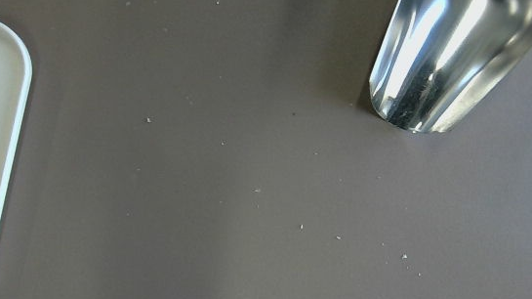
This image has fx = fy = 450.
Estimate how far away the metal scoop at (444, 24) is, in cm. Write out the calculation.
Physical size: about 9.1 cm
Opposite edges: (396, 3), (521, 57)
Size in pixels = sqrt((521 - 396)^2 + (57 - 3)^2) = 136 px
Distance = focal length * physical size / size in pixels = 450 * 9.1 / 136 = 30.1 cm
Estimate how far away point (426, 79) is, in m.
0.31
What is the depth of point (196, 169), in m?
0.33
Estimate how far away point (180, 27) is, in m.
0.33
